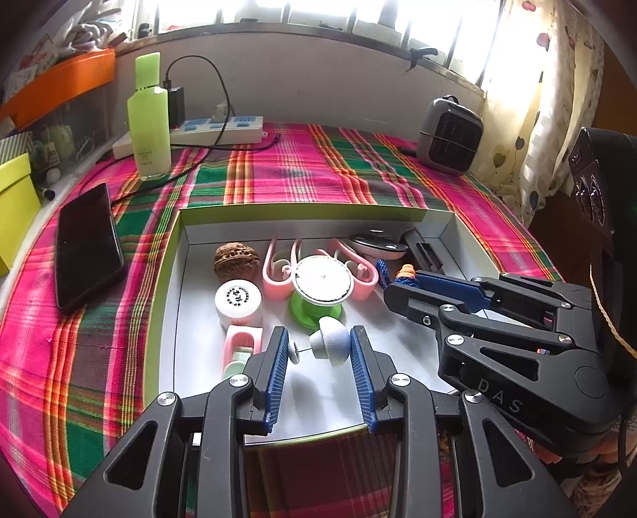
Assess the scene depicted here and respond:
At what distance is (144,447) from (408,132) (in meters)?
0.703

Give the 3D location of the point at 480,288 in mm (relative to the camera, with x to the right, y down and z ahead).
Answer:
(96, 10, 123)

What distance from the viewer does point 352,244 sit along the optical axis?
17.9 cm

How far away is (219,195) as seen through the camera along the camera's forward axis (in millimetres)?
221

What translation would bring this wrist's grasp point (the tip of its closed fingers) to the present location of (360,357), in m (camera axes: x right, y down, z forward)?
(0.017, 0.000, -0.037)

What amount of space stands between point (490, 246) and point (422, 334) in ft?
0.607

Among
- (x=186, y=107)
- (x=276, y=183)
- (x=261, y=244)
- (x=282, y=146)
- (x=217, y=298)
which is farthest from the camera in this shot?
(x=186, y=107)

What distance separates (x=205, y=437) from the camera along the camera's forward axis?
0.167ft

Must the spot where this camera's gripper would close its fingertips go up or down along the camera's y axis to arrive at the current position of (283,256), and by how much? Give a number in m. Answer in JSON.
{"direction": "up", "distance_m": 0.045}

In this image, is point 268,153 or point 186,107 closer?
point 268,153

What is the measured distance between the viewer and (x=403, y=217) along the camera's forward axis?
0.201m

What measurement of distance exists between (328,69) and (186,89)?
304 mm

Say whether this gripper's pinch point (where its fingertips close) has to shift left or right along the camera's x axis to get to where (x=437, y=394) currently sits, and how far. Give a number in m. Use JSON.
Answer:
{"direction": "right", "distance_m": 0.043}

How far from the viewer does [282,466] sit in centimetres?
9.4

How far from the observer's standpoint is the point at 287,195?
237 millimetres

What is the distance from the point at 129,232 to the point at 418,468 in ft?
0.822

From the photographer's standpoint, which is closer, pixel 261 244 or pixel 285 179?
pixel 261 244

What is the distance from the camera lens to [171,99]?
0.814 ft

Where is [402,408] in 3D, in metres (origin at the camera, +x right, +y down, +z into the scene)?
(0.027, 0.045, 0.068)

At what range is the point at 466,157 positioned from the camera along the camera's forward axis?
35.0 cm

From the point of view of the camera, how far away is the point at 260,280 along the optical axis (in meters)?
0.162

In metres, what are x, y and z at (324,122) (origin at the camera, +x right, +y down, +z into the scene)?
(0.014, -0.339, 0.488)

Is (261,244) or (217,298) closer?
(217,298)

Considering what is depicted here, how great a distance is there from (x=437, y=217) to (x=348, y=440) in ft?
0.656

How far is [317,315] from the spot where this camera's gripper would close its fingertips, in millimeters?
17

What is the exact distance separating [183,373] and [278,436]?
0.202ft

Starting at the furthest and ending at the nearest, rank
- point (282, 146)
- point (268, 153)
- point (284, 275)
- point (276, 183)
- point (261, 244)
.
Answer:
point (282, 146), point (268, 153), point (276, 183), point (261, 244), point (284, 275)
